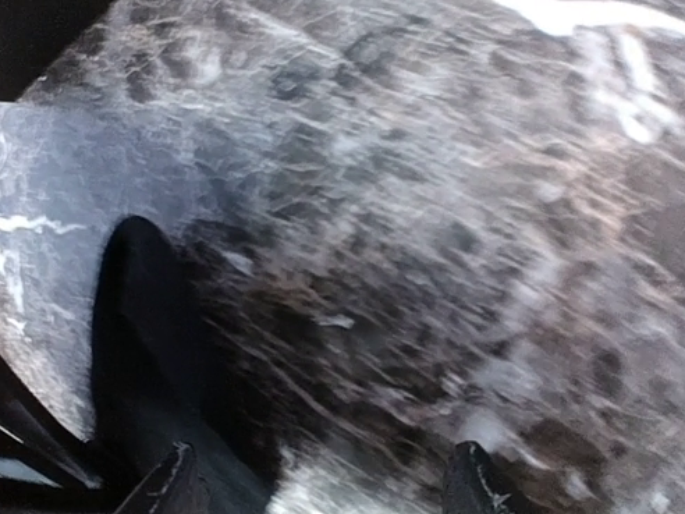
The distance from the camera to the dark fabric seen at <149, 332> is 121 millimeters.
The depth of the point at <457, 71> is 88 millimeters.
The point at <95, 495> has a depth from the camera of 124 millimeters.
The depth of the point at <144, 403> is 130 millimeters.
The camera sees the point at <422, 333> at a depth of 97 millimeters.
The depth of the point at <415, 233> is 96 millimeters.
The estimated depth of the point at <174, 114> from the camera is 123 millimeters.
